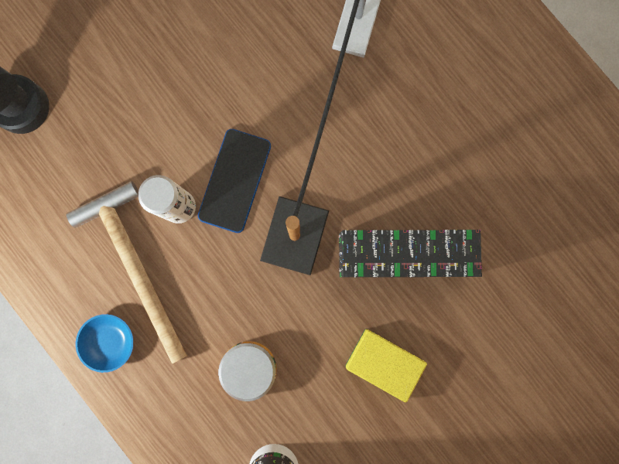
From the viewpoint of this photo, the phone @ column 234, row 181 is 86.6 centimeters away.
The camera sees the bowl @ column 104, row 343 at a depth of 84.7 centimeters.
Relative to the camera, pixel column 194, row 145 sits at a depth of 87.8 centimeters.
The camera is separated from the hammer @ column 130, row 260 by 83.7 centimeters.
